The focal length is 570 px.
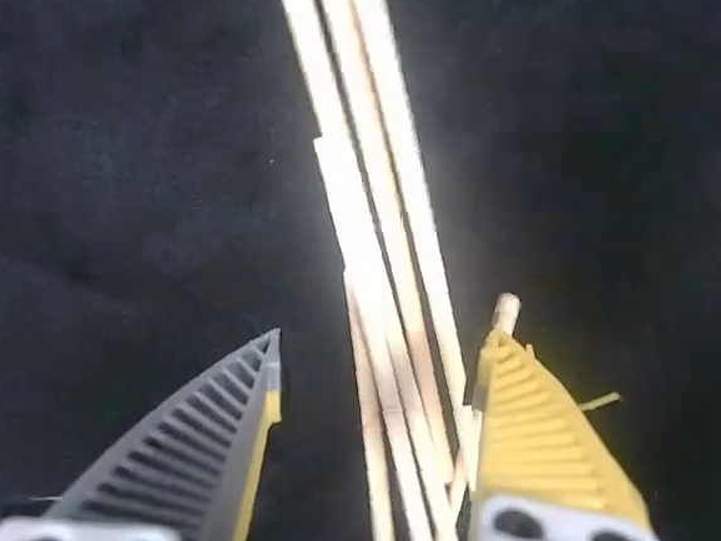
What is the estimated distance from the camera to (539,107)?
0.460 ft

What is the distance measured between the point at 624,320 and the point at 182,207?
0.417ft

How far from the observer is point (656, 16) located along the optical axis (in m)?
0.134

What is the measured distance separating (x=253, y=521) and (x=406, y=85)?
142mm

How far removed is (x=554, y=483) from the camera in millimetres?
85

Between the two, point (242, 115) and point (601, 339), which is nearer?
point (242, 115)

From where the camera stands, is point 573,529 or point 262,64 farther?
point 262,64

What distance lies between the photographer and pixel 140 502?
8.0 cm

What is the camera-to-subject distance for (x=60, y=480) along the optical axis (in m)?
0.173

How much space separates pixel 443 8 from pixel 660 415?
0.139m

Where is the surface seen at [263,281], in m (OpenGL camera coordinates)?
(-0.026, -0.003, -0.153)

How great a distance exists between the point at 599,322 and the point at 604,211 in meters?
0.034

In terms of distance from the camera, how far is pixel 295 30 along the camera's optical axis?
0.129m

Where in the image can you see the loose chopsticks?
[374, 222]

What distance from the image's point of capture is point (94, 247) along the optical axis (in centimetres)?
14.5

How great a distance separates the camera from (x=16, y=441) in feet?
0.545

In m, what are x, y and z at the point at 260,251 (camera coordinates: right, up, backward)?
(-0.027, 0.005, -0.149)

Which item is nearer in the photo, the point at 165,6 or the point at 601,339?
the point at 165,6
